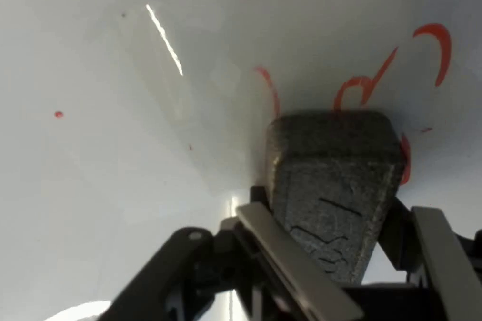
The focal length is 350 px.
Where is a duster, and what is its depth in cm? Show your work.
Location: (336, 183)
Endpoints: (267, 197), (395, 197)
Span in the image = 395 − 267 = 128 px
Real span ≈ 4.8 cm
Distance from the camera = focal length × real span / span in the image = 350 × 4.8 / 128 = 13.1 cm
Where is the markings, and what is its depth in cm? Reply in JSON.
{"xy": [443, 50], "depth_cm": 13.4}
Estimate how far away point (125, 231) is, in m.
0.19
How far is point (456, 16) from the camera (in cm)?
12.6
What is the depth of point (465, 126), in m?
0.16
